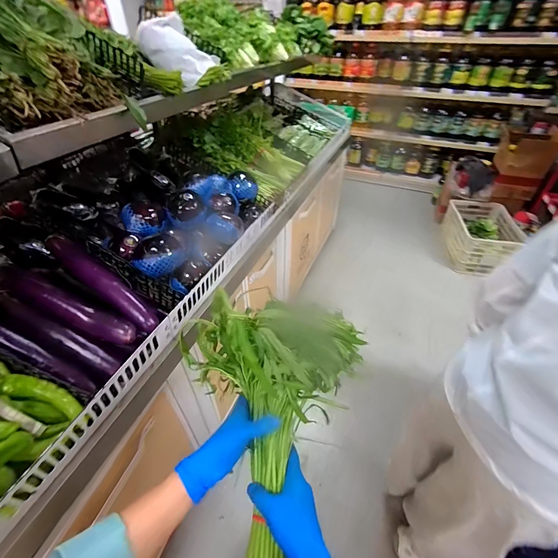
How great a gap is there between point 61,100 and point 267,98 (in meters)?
1.757

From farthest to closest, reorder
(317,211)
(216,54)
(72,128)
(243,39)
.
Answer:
(317,211)
(243,39)
(216,54)
(72,128)

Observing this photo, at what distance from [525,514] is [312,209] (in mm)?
1560

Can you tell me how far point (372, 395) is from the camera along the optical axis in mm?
1716

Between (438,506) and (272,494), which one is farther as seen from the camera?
(438,506)

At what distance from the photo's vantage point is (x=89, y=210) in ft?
2.973

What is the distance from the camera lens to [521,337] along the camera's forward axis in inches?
19.00

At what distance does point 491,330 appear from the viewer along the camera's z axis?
1.928 feet

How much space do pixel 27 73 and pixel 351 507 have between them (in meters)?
1.645

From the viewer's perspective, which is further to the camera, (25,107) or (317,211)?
(317,211)

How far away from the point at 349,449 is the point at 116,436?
95.2 cm

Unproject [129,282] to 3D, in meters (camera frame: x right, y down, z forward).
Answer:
(-0.430, 0.010, 0.852)

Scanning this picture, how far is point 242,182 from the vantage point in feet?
3.530

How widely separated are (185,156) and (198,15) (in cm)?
58.1

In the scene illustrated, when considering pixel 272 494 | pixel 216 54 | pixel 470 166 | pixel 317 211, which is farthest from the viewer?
pixel 470 166

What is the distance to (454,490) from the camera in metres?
0.676

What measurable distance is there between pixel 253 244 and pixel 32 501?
853 mm

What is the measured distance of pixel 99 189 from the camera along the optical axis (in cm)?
110.4

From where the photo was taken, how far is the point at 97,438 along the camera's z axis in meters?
0.605

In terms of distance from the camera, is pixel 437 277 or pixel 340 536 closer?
pixel 340 536

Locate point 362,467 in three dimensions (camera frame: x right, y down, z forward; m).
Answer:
(0.341, 0.773, 1.214)

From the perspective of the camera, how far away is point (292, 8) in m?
1.706

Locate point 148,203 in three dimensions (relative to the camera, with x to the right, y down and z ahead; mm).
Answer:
(-404, -234, 916)
